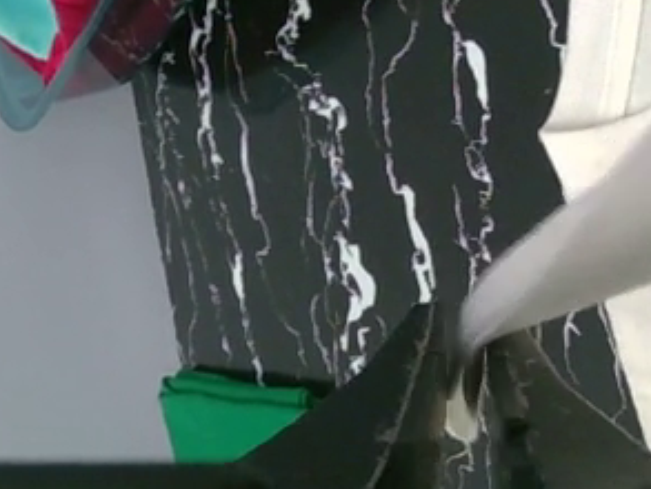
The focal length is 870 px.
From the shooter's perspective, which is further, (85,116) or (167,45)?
(85,116)

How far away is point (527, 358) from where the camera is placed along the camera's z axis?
115 mm

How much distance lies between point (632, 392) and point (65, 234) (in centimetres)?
45.5

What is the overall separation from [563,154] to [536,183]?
0.072 ft

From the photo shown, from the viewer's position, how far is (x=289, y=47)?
0.433 meters

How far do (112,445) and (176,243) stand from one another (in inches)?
6.06

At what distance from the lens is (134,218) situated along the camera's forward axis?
2.147 feet

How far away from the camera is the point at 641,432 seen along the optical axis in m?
0.277

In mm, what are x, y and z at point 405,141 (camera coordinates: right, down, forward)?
(34, -44, 364)

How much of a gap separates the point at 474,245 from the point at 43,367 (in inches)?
15.07

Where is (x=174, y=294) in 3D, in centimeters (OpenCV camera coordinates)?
(-9.9, 3.3, 61.1)

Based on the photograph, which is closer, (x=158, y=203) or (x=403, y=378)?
(x=403, y=378)

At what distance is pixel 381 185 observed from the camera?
1.260 ft

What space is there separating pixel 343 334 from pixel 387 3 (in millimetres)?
162

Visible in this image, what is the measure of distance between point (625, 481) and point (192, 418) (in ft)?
1.668

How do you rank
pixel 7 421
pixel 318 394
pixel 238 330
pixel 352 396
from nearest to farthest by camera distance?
pixel 352 396 < pixel 318 394 < pixel 238 330 < pixel 7 421

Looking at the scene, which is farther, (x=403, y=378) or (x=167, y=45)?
(x=167, y=45)

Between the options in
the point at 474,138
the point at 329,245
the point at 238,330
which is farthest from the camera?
the point at 238,330

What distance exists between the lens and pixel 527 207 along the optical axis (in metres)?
0.308

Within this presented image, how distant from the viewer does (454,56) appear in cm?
32.9

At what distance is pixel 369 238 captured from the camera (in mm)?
399

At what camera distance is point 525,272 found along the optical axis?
14.5 cm

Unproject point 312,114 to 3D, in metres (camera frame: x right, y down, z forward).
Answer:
(-0.005, -0.063, 0.425)
